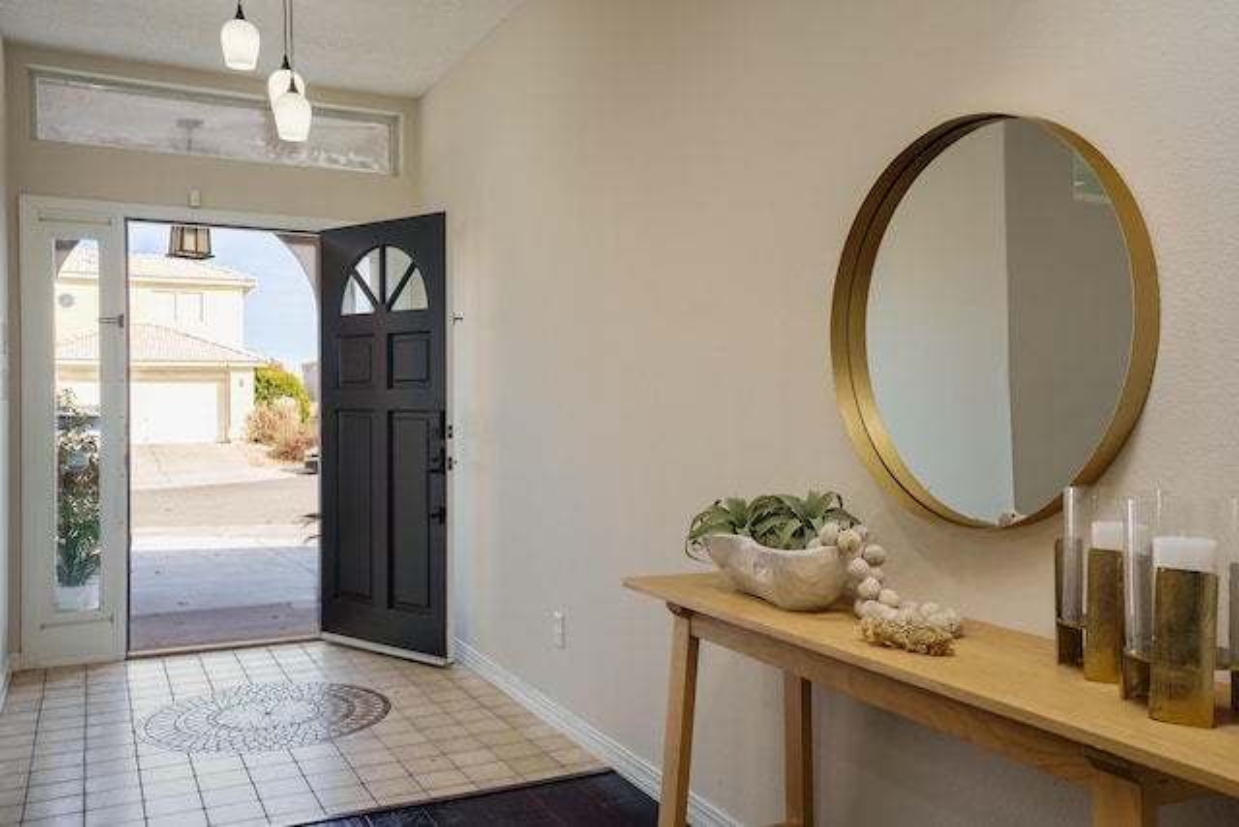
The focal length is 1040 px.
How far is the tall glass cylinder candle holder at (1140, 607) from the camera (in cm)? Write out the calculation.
Opposite edges: (1142, 492), (1132, 698)
True span ≈ 26.7 cm
Span in the image = √((1142 − 1132)² + (698 − 492)²) = 206 px
Depth = focal length × true span / span in the image = 1040 × 26.7 / 206 = 134.8 cm
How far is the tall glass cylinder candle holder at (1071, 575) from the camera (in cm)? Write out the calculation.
Opposite edges: (1076, 485), (1064, 664)
True span ≈ 26.5 cm
Span in the image = √((1076 − 1064)² + (664 − 485)²) = 179 px
Depth = focal length × true span / span in the image = 1040 × 26.5 / 179 = 154.0 cm
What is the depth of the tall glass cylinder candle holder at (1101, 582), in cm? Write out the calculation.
Opposite edges: (1101, 504), (1099, 683)
True span ≈ 24.8 cm
Span in the image = √((1101 − 1099)² + (683 − 504)²) = 179 px
Depth = focal length × true span / span in the image = 1040 × 24.8 / 179 = 144.1 cm
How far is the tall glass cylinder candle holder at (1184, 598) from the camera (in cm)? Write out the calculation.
Opposite edges: (1187, 499), (1181, 726)
True span ≈ 27.5 cm
Span in the image = √((1187 − 1181)² + (726 − 499)²) = 227 px
Depth = focal length × true span / span in the image = 1040 × 27.5 / 227 = 126.0 cm
